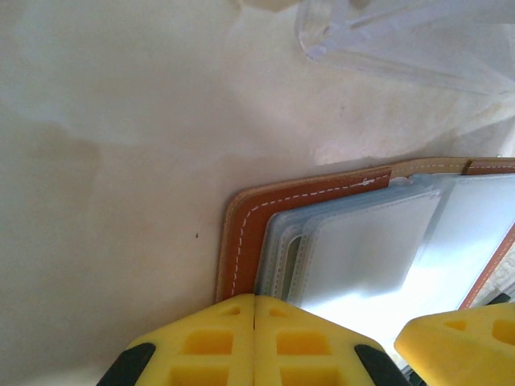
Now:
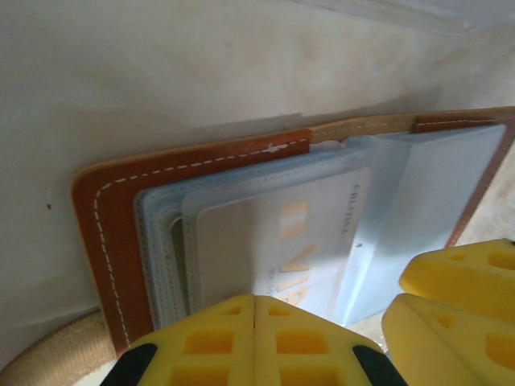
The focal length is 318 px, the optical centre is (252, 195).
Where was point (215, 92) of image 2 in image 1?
[326, 143]
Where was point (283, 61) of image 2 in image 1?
[374, 118]
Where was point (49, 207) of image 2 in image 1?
[197, 236]
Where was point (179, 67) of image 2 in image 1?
[308, 125]
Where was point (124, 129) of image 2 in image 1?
[262, 172]
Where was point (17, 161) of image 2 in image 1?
[189, 198]
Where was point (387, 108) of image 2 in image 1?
[437, 153]
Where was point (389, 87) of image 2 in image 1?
[441, 136]
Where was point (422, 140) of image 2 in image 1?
[468, 181]
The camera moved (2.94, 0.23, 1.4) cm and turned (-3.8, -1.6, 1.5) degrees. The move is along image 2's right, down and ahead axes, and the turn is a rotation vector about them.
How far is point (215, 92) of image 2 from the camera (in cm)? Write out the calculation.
Same point in image 1: (326, 143)
Lens distortion: small
Corrected for the turn = (326, 143) rotated by (3.8, 1.6, -1.5) degrees = (335, 119)
Disparity in x = 335 - 215 = 120 px
Pixels from centre = 335 - 252 = 83 px
Depth = (focal length · move right - pixels from centre · move ahead) / disparity = (318 · 2.94 - 83 · 1.4) / 120 = (934.92 - 116.2) / 120 = 818.72 / 120 = 6.8 cm
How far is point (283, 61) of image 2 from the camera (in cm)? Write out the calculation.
Same point in image 1: (374, 118)
Lens distortion: small
Corrected for the turn = (374, 118) rotated by (3.8, 1.6, -1.5) degrees = (384, 91)
Disparity in x = 384 - 283 = 101 px
Pixels from centre = 384 - 252 = 132 px
Depth = (focal length · move right - pixels from centre · move ahead) / disparity = (318 · 2.94 - 132 · 1.4) / 101 = (934.92 - 184.8) / 101 = 750.12 / 101 = 7.4 cm
